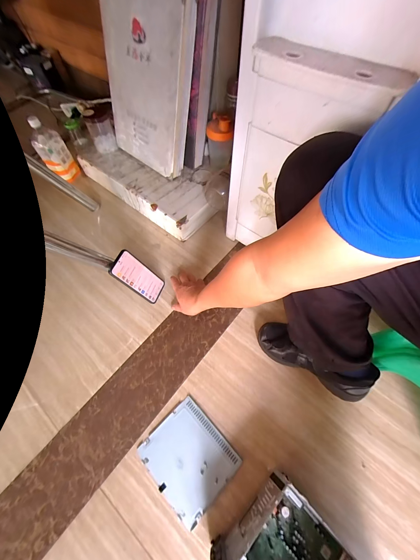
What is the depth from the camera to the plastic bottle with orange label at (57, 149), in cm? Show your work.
Edge pixels: (28, 116), (73, 181)
Physical size across the line of sight ≈ 28.9 cm
Size in the image = sqrt((73 - 28)^2 + (181 - 116)^2) = 79 px
Focal length ≈ 220 px
Depth = focal length * physical size / size in the image = 220 * 28.9 / 79 = 80.5 cm
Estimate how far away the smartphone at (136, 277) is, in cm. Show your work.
Edge pixels: (114, 260), (161, 292)
Physical size across the line of sight ≈ 15.7 cm
Size in the image = sqrt((161 - 114)^2 + (292 - 260)^2) = 57 px
Depth = focal length * physical size / size in the image = 220 * 15.7 / 57 = 60.6 cm
